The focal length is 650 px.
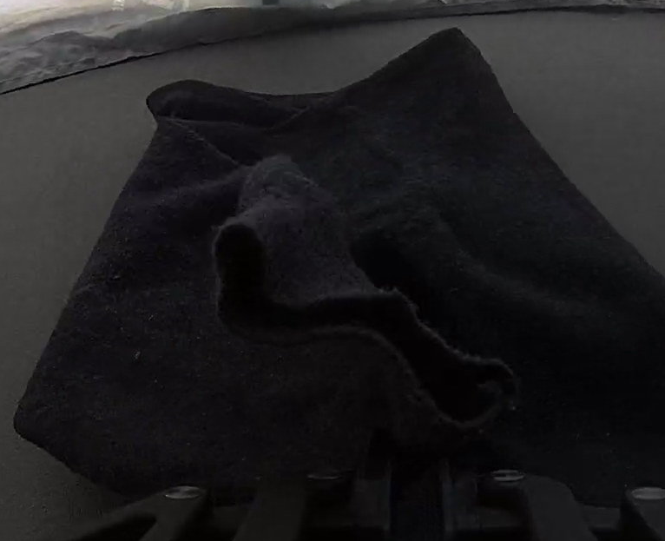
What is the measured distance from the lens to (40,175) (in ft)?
1.328

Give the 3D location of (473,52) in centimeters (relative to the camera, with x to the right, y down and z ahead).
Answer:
(9.0, -14.5, 40.7)

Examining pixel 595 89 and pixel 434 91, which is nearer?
pixel 434 91

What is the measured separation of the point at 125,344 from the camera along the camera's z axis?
0.220 meters

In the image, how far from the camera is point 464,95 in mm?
384

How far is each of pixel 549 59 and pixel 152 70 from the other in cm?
33.0

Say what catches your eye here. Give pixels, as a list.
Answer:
- sweater (416,269)

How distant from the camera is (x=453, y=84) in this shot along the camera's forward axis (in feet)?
1.281

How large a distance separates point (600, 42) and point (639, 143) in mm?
174

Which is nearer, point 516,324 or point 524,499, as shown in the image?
point 524,499

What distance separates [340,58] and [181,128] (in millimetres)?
220

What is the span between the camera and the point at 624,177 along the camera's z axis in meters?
0.390

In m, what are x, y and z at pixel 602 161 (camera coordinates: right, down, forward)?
(0.178, -0.074, 0.403)

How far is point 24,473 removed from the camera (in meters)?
0.251

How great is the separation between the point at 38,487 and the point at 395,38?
1.455 feet

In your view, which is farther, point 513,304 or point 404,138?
point 404,138

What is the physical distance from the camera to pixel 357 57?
0.506 m

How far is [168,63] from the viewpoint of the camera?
50.8cm
